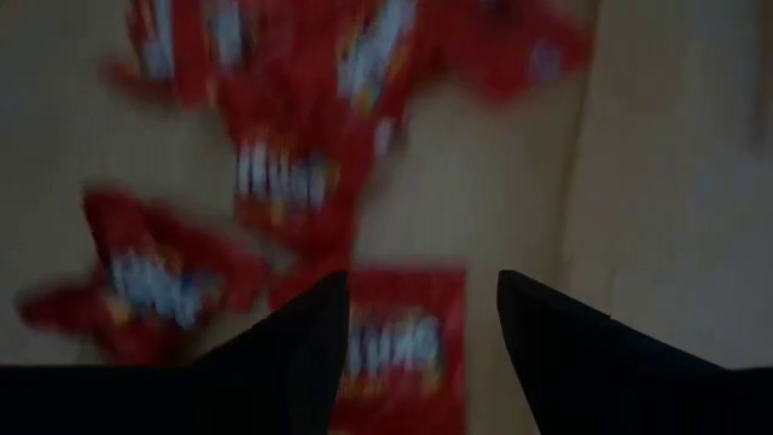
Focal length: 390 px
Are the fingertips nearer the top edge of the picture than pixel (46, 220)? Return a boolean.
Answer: False
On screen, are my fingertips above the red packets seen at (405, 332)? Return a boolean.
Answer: True
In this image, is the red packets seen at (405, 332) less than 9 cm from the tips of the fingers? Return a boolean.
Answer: True
